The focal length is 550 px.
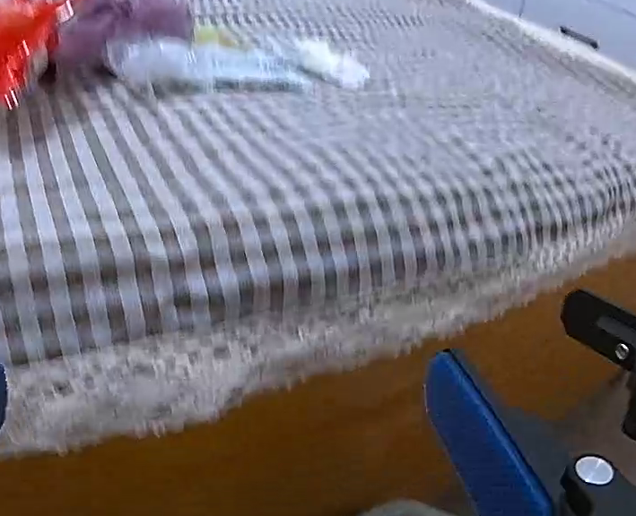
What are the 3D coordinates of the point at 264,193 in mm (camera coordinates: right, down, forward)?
(-23, -27, 234)

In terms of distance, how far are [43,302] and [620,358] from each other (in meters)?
0.199

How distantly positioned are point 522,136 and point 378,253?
190 millimetres

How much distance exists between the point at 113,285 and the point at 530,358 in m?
0.327

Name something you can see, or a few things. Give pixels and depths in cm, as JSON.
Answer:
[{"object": "purple wrapper", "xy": [122, 24], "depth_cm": 31.4}, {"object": "bed", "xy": [131, 212], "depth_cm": 20.7}]

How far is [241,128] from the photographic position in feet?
0.939

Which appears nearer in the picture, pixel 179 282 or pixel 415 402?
pixel 179 282

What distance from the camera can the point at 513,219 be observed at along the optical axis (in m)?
0.298

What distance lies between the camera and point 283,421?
0.258 metres

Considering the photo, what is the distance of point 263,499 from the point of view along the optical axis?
0.306m

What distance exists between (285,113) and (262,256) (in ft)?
0.428

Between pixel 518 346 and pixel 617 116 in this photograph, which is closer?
pixel 518 346

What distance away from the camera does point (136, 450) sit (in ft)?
0.708

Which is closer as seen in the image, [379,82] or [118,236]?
[118,236]

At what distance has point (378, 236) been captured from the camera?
0.248 m

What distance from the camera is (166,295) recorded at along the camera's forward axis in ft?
0.651

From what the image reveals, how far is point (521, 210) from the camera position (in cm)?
30.5

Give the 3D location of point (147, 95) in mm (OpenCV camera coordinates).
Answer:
(-99, -96, 305)
